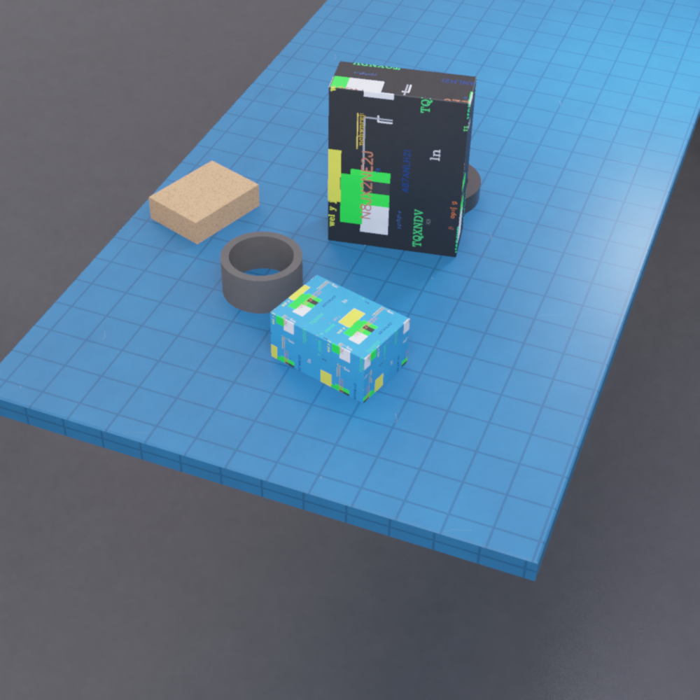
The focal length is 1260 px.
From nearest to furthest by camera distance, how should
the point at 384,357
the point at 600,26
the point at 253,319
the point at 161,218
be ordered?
1. the point at 384,357
2. the point at 253,319
3. the point at 161,218
4. the point at 600,26

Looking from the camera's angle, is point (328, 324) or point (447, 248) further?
point (447, 248)

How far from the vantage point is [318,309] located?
137.3cm

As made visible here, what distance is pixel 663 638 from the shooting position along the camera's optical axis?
6.770 ft

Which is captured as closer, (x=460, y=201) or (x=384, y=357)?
(x=384, y=357)

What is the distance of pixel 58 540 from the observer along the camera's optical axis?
2197 mm

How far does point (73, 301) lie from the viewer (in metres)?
1.48

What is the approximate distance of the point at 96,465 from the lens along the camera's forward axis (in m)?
2.33

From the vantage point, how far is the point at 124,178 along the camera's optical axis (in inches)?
119.71

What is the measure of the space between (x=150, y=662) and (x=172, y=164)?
1.44m

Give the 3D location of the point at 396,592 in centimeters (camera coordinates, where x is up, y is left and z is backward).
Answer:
(-40.8, -7.8, -212.5)

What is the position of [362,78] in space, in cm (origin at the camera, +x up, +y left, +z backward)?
(31.1, -1.4, -144.7)

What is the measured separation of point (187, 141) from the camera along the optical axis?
3.17 meters

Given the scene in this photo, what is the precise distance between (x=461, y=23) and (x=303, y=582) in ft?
3.14

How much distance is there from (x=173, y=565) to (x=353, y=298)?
93.3 centimetres

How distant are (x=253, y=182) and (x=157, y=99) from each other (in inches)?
71.22

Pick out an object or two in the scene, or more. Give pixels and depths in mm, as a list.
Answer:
- box (398, 157): 1475 mm

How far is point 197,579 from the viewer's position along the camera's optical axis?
7.015 ft
